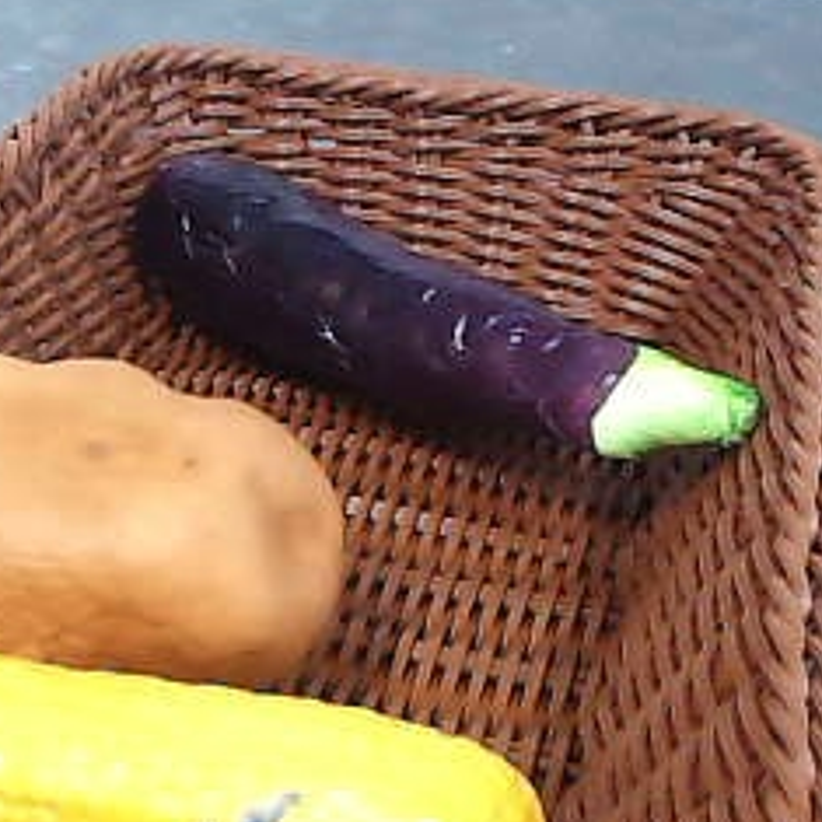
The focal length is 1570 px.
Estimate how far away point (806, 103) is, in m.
0.569
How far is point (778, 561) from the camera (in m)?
0.247
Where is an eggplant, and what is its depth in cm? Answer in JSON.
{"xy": [253, 260], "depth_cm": 36.1}
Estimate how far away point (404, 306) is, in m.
0.337
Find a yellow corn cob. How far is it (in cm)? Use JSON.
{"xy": [61, 760], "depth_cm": 22.4}
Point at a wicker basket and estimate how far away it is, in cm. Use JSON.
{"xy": [634, 627], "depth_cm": 29.4}
